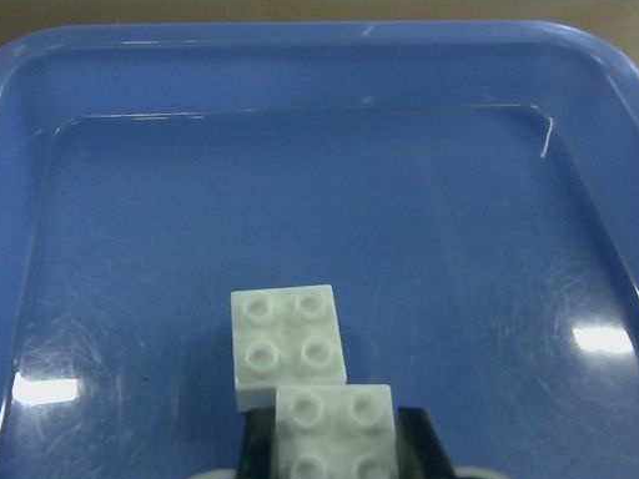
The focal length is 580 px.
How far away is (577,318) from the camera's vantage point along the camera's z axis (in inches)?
8.19

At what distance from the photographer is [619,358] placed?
0.200m

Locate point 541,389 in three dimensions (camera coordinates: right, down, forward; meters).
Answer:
(0.071, 0.049, 0.191)

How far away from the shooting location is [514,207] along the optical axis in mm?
235

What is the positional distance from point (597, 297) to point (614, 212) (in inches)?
1.56

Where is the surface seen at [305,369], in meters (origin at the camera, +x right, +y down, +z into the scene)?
(-0.004, 0.037, 0.165)

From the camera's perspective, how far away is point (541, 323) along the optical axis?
205 millimetres

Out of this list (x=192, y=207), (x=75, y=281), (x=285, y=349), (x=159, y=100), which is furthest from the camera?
(x=159, y=100)

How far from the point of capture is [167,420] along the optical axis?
17.4cm

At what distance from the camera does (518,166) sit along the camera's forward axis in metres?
0.248

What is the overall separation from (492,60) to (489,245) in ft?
0.282

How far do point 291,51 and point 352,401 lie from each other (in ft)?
0.484

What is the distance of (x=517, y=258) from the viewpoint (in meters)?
0.221

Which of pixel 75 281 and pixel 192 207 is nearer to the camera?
pixel 75 281

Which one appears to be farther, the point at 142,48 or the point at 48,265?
the point at 142,48

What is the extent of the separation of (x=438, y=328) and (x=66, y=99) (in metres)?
0.172

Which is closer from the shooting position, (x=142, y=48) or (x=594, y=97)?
(x=142, y=48)

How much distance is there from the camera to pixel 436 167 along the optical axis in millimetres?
244

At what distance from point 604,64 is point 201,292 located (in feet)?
0.620

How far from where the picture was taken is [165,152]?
9.27 inches

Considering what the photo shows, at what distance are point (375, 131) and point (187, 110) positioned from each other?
0.081 meters

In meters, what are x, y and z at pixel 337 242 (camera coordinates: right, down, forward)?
(0.007, 0.001, 0.218)

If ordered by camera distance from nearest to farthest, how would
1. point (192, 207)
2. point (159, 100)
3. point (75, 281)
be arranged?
point (75, 281), point (192, 207), point (159, 100)
